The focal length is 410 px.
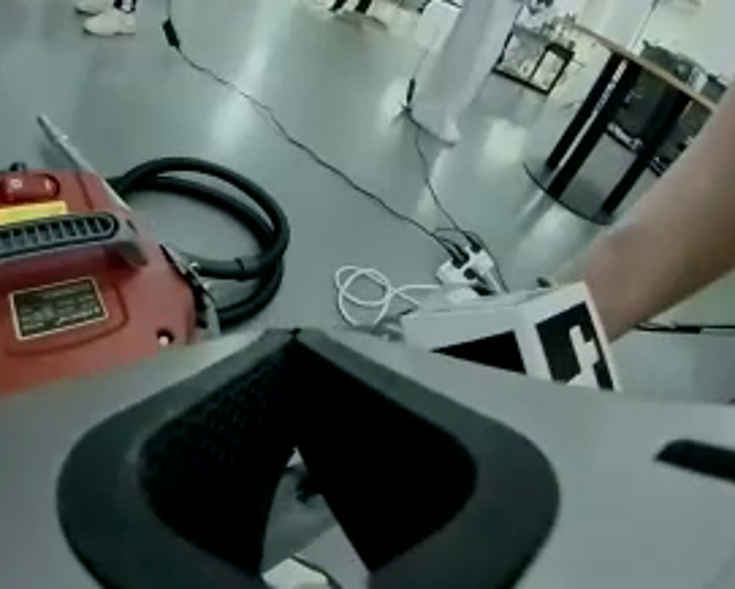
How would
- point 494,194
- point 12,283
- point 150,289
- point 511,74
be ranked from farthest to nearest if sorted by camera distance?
point 511,74, point 494,194, point 150,289, point 12,283

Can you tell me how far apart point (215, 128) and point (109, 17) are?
890 mm

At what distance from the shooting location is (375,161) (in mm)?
1520

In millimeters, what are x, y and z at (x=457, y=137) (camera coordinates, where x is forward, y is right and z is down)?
(1959, 471, -759)

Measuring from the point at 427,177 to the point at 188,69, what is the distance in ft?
3.59

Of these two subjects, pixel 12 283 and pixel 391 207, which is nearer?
pixel 12 283

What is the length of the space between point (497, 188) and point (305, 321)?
1.28m

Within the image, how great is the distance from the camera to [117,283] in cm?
27.3

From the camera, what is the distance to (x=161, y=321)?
27.5 centimetres

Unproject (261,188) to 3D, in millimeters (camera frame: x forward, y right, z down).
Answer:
(1012, -271, -264)

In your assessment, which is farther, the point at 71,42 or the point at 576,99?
the point at 576,99

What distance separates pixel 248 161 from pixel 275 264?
0.47 m

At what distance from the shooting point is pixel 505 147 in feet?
7.46

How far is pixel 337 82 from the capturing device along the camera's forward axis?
1936 mm

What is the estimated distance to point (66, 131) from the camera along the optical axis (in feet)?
2.82

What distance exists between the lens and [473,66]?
1700 mm

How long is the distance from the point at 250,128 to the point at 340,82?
89.8 cm

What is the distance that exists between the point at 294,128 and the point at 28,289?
134.9cm

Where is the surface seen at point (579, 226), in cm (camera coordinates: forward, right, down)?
(192.0, 101.7, -26.9)

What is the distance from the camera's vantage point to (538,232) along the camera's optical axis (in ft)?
5.53

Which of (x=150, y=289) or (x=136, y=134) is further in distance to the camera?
(x=136, y=134)

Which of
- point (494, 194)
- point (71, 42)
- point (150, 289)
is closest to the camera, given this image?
point (150, 289)

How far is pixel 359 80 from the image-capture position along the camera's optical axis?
2113mm
